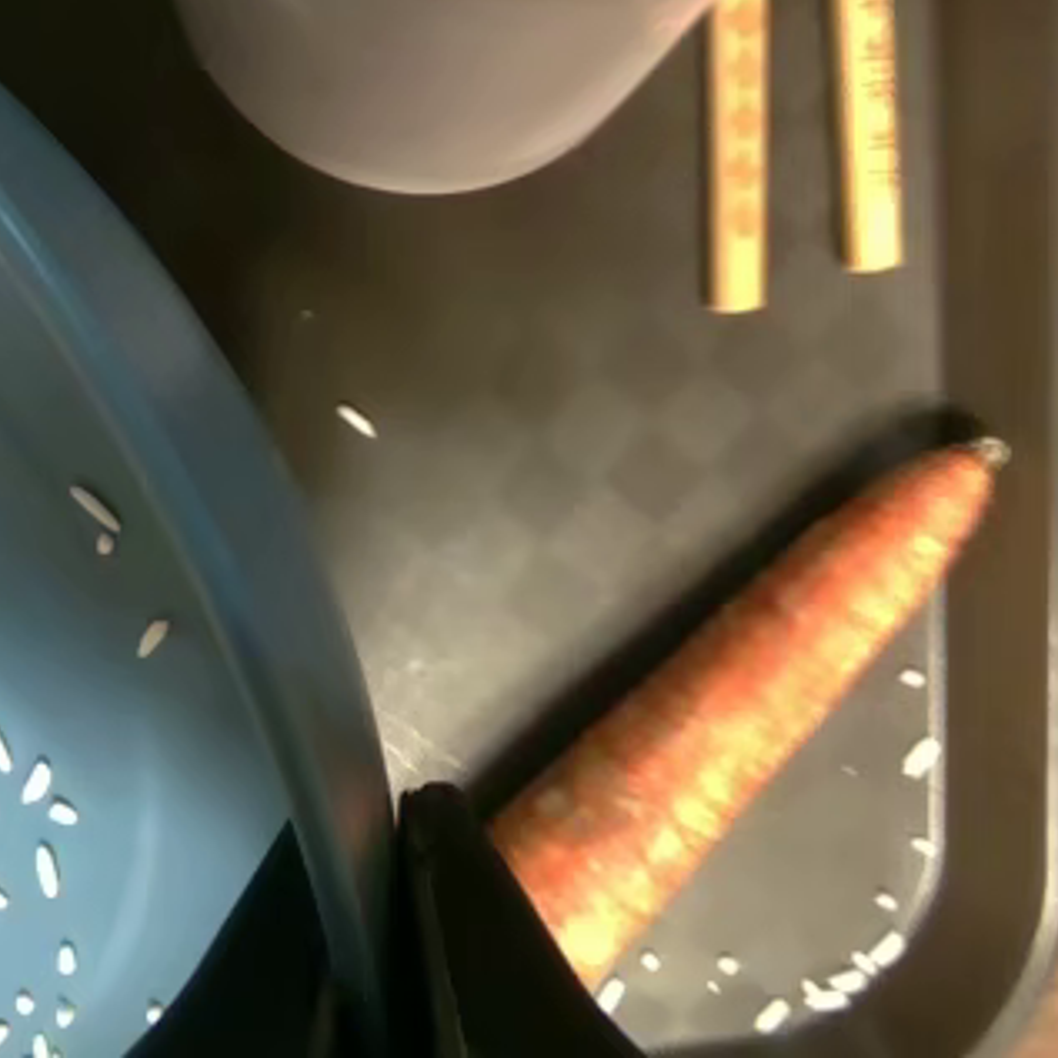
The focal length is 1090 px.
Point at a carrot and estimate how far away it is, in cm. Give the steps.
Pixel: (609, 829)
Edge pixels: (702, 631), (812, 729)
Span in pixels = √((812 − 702)² + (729 − 631)²) = 147 px
Actual span ≈ 2.1 cm
Distance from the camera = focal length × actual span ÷ span in pixels = 1090 × 2.1 ÷ 147 = 15.6 cm
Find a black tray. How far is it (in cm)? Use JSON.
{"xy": [622, 438], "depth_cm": 17.1}
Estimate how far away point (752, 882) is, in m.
0.185
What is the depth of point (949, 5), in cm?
16.1
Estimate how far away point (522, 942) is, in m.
0.068
